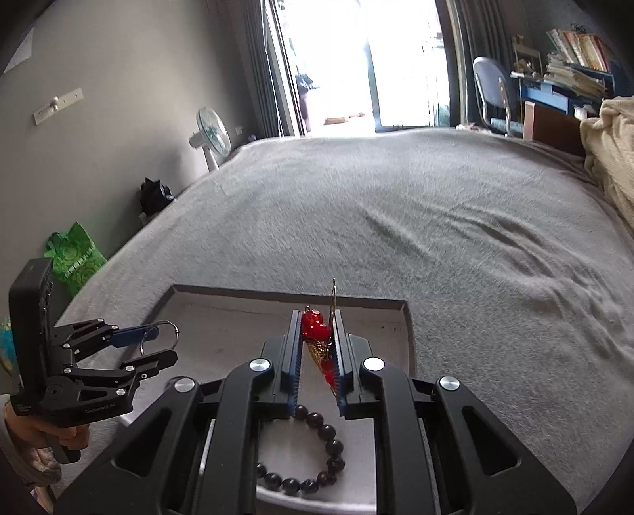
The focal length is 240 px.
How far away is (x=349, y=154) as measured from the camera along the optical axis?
653 mm

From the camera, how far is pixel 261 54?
1.644 metres

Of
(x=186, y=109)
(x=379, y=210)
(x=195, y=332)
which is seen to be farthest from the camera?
(x=186, y=109)

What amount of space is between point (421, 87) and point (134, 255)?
2.580 meters

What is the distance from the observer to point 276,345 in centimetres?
9.0

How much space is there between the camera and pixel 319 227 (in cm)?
39.6

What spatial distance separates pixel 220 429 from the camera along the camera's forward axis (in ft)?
0.156

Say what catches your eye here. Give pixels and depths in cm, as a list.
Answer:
- red-beaded tassel ornament [317, 329]: 10.7 cm

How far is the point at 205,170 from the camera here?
175.8cm

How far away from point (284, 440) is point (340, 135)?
903mm

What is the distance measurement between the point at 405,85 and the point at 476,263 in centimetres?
242.9

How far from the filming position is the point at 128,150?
1086mm

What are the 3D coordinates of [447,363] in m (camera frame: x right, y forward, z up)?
(0.124, 0.188, -0.097)

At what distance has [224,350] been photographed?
0.796 feet

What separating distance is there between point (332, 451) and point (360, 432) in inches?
1.17

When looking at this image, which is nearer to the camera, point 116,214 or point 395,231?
point 395,231

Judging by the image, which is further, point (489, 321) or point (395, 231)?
point (395, 231)

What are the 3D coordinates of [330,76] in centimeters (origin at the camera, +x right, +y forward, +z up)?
(18.8, 216.3, 206.0)
